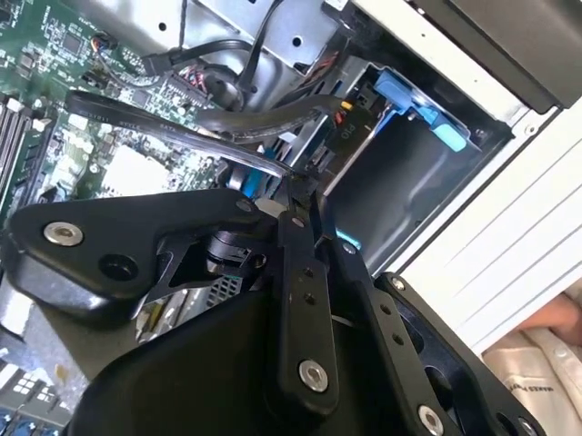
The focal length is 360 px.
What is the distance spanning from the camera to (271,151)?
0.733ft

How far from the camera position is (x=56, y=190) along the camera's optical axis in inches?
12.61

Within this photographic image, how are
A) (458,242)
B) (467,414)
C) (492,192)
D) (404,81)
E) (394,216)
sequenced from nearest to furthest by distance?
(467,414), (404,81), (394,216), (492,192), (458,242)

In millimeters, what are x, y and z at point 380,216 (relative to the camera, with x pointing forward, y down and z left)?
(221, 0, -56)

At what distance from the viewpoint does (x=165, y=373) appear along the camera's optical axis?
59 mm

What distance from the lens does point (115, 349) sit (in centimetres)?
6.5

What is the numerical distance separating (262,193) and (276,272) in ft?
0.39

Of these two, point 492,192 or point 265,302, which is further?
point 492,192

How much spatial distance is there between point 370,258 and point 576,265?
0.32 metres

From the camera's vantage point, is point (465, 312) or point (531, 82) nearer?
point (531, 82)

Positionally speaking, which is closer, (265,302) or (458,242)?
(265,302)

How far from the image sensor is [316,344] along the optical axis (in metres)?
0.07

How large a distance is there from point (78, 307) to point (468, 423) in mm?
85

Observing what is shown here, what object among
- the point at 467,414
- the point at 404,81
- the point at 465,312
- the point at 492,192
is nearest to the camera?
the point at 467,414

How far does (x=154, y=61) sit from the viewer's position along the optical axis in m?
0.25

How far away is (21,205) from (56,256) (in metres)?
0.32

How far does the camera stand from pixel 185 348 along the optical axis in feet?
0.21

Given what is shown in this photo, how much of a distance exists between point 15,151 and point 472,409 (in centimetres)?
33.5

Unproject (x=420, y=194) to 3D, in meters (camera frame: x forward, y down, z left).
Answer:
(0.200, -0.012, -0.073)

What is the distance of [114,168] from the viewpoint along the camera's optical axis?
30.3cm

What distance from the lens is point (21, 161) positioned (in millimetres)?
283

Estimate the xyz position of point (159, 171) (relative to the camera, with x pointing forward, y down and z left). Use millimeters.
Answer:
(308, -39, 112)

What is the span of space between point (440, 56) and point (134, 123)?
11.7cm
